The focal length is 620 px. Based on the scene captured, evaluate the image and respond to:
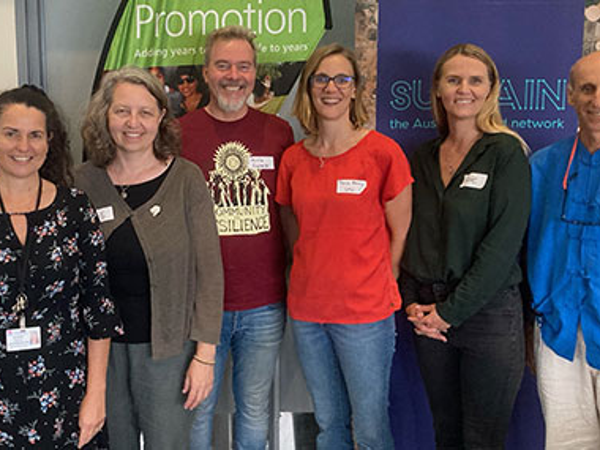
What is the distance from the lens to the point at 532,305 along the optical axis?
7.53 feet

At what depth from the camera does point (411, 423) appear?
297 centimetres

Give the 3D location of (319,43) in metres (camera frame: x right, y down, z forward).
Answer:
(0.08, -0.79, 2.74)

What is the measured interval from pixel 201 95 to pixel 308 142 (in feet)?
2.29

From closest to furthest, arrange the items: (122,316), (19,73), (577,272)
1. (122,316)
2. (577,272)
3. (19,73)

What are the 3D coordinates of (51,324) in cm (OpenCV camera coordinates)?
(-67, 27, 162)

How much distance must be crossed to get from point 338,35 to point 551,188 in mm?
1106

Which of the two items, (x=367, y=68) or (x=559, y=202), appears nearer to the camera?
(x=559, y=202)

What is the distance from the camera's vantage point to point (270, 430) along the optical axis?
2938 millimetres

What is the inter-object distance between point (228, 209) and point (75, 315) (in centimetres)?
70

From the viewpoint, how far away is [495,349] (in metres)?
2.20

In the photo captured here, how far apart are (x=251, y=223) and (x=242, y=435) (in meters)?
0.79

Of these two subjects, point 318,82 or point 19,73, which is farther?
point 19,73

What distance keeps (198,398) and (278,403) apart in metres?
1.04

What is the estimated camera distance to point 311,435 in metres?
3.09

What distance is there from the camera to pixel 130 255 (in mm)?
1802

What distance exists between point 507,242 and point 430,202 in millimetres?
288

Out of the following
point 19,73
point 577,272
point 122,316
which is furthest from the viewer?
point 19,73

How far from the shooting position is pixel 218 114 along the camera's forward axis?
223 cm

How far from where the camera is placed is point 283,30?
8.86 ft

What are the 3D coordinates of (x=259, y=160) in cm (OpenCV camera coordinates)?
(-15, -23, 224)

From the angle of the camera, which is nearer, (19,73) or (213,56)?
(213,56)

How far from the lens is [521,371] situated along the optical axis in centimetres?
228
